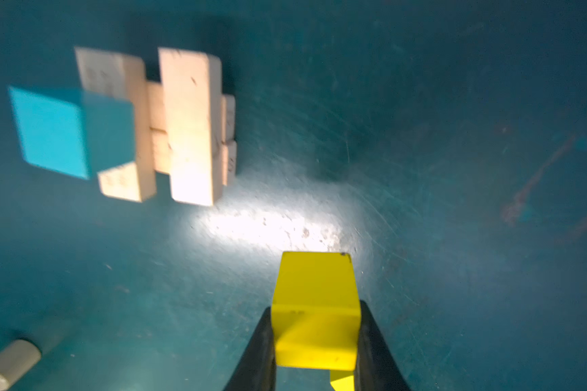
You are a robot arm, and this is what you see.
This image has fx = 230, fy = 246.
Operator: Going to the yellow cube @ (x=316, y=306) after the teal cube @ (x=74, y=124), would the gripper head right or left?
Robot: Right.
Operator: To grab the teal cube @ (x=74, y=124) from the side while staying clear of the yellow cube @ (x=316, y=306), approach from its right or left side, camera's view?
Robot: Left.
